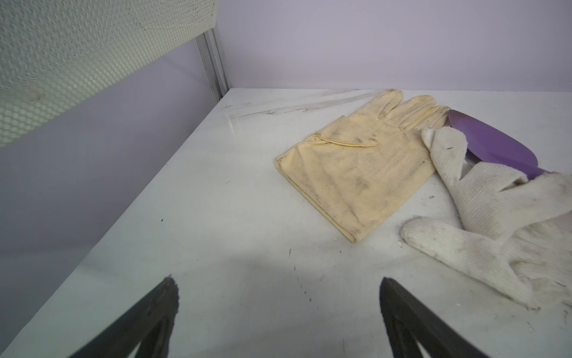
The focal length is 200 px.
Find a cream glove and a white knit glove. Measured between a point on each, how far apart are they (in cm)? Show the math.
Cream glove: at (356, 167), depth ≈ 23.7 cm
White knit glove: at (483, 223), depth ≈ 16.3 cm
Offset across the image ≈ 8.8 cm
Depth offset = 23.7 - 16.3 = 7.4 cm
Straight-line distance = sqrt(offset across the image^2 + depth offset^2) = sqrt(8.8^2 + 7.4^2) = 11.5 cm
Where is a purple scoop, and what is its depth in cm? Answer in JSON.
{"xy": [495, 145], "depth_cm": 22.8}
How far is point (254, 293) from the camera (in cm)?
16.4
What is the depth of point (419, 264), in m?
0.16
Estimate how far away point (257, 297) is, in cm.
16.2
